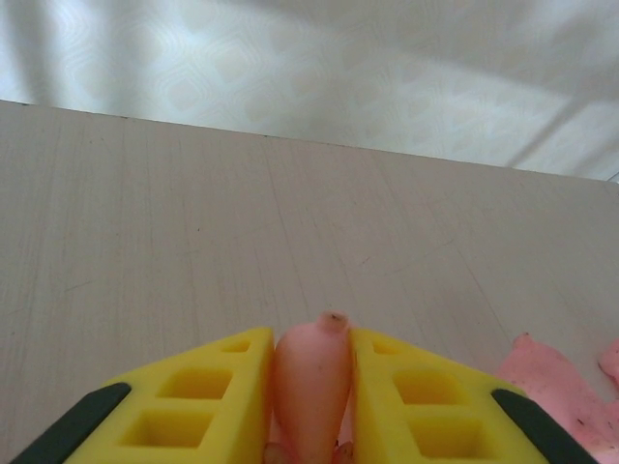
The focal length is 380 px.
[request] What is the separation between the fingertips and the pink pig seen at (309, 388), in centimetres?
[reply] 1.4 centimetres.
